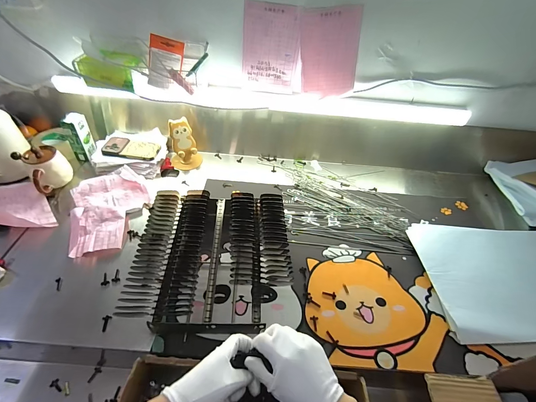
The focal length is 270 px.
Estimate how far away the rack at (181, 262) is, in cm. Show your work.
Endpoints: (125, 278), (292, 278)
Actual size ≈ 35.7 cm
Size in pixels = 292 − 125 = 167 px
Distance from the camera = focal length × actual size ÷ size in pixels = 270 × 35.7 ÷ 167 = 57.7 cm
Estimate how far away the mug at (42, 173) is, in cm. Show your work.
Endpoints: (11, 154), (72, 178)
Actual size ≈ 17.8 cm
Size in pixels = √((72 − 11)² + (178 − 154)²) = 66 px
Distance from the camera = focal length × actual size ÷ size in pixels = 270 × 17.8 ÷ 66 = 72.8 cm
